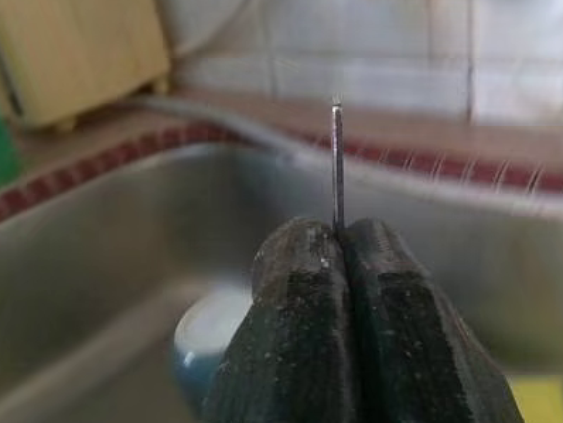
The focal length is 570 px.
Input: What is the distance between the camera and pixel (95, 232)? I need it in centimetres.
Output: 44.5 cm
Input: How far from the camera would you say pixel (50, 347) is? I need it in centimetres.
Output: 43.0 cm
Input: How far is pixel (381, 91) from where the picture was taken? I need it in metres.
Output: 0.434 m
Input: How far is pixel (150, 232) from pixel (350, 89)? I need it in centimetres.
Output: 20.0 cm
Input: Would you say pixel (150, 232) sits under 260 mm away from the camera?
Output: no
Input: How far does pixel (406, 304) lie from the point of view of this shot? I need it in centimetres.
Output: 6.7 cm
